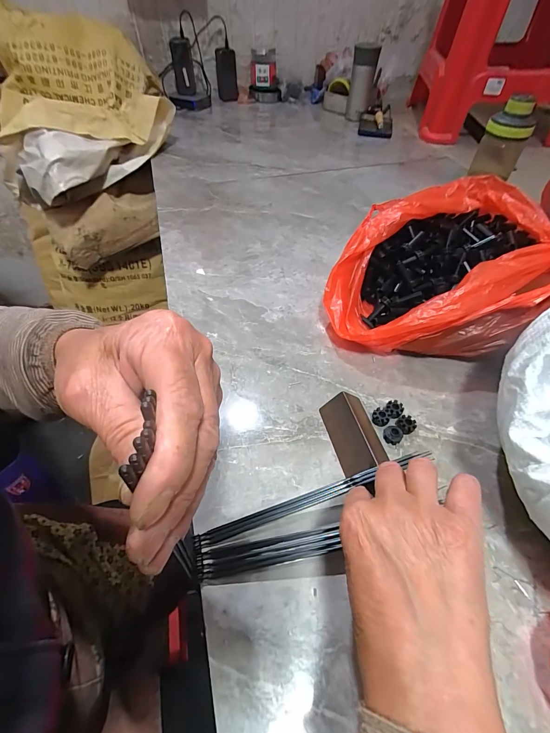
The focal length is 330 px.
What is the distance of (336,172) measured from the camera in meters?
0.84

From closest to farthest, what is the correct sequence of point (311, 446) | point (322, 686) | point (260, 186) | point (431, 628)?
point (431, 628), point (322, 686), point (311, 446), point (260, 186)

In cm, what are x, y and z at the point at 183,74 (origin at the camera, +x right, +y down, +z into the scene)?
(-34.1, -108.7, 124.2)

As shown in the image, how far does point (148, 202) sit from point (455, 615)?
3.725 feet

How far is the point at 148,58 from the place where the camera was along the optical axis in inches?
49.42

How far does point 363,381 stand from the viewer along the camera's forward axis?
40.9cm

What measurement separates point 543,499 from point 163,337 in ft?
0.94

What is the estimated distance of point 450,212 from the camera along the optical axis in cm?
49.5

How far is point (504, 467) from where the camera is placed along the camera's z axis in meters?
0.34

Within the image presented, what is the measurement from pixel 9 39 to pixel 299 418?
149.3 centimetres

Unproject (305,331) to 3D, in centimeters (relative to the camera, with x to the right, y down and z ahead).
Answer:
(4.3, -4.8, 46.3)

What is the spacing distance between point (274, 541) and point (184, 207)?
0.67 m

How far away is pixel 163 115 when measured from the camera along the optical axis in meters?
0.92

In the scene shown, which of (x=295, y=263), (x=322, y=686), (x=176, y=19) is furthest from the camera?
(x=176, y=19)

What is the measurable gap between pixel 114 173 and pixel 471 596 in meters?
1.09

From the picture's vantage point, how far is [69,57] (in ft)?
3.35

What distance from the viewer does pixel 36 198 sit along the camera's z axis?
885mm

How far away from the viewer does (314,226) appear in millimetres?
654

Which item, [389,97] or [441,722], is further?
[389,97]

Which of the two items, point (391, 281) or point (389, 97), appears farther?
point (389, 97)

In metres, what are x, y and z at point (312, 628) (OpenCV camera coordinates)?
(0.029, 0.203, 0.258)

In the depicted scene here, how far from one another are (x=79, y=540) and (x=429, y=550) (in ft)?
1.40

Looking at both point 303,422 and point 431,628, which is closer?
point 431,628
